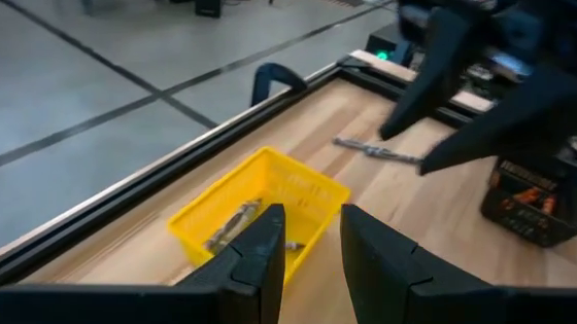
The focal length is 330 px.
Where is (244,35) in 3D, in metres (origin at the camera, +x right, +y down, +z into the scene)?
(-0.413, -1.191, 3.130)

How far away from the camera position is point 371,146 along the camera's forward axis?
0.512 meters

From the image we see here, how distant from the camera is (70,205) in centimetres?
140.7

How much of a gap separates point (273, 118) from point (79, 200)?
4.196 ft

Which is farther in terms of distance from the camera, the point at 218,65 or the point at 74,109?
the point at 218,65

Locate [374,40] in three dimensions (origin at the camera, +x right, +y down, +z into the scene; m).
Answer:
(0.528, -0.747, 2.050)

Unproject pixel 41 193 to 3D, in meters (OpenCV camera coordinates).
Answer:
(-1.078, 0.139, 1.432)

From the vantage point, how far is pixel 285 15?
370.8 centimetres

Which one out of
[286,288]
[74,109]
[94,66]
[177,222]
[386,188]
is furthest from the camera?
[94,66]

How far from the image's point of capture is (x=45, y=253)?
0.968 feet

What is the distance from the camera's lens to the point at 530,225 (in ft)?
1.320

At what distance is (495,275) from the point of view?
0.370 m

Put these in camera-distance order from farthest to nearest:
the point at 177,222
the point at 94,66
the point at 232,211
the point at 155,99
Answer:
the point at 94,66, the point at 155,99, the point at 232,211, the point at 177,222

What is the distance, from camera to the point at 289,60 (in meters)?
2.864

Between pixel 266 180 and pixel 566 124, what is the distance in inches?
11.43

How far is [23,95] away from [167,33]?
1.316 m

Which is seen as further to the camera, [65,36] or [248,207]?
[65,36]

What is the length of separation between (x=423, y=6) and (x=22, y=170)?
72.99 inches

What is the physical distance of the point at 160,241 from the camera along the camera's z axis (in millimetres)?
336

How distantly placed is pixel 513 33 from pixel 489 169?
40.0cm

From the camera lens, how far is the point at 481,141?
0.173 m

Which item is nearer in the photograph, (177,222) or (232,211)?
(177,222)

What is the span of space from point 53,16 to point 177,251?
3.392m
